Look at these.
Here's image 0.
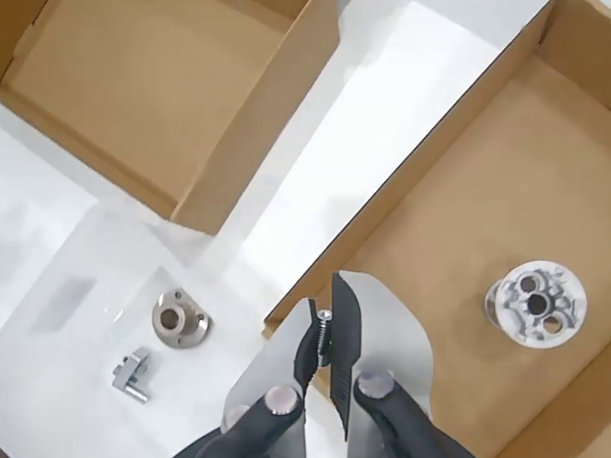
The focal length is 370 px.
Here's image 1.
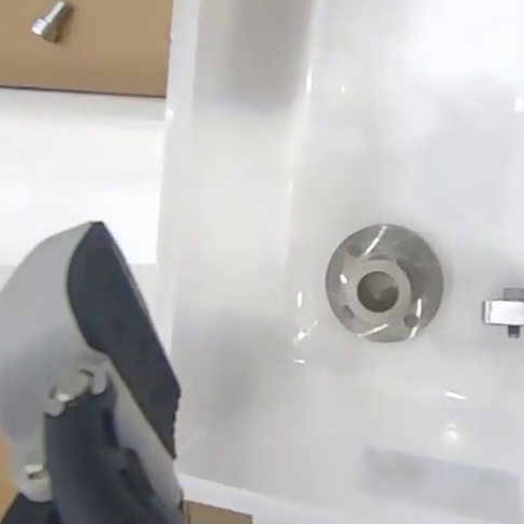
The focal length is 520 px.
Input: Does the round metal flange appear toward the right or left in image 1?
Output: Right
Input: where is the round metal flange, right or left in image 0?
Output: Left
